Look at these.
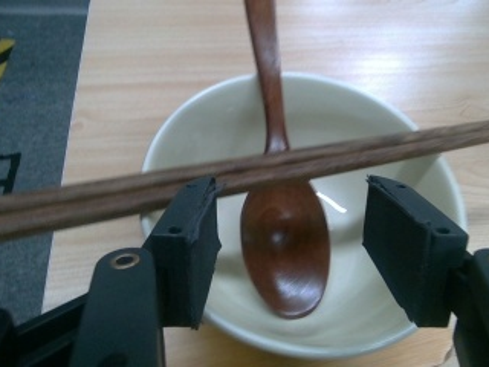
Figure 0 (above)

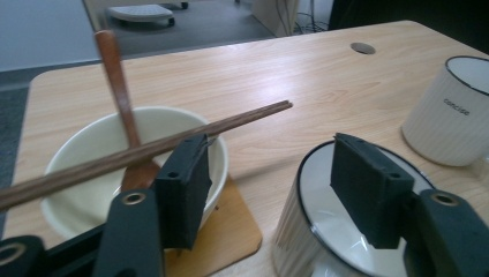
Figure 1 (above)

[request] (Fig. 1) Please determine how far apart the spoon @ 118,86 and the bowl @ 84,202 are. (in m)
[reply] ~0.094 m
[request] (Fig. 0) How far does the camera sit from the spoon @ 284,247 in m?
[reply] ~0.149 m
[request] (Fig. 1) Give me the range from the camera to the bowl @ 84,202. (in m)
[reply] ~0.185 m
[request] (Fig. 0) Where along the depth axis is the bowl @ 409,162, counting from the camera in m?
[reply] ~0.146 m
